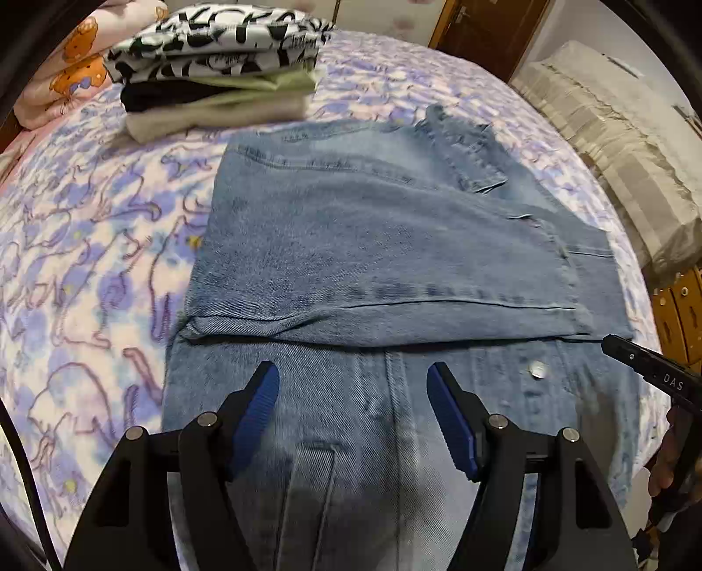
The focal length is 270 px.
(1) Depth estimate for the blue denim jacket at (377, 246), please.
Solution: 207mm or so.
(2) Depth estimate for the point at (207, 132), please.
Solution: 268mm or so.
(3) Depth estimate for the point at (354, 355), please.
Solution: 169mm or so.
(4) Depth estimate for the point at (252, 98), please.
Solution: 254mm or so.
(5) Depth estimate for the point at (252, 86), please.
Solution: 238mm or so.
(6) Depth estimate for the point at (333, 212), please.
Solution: 213mm or so.
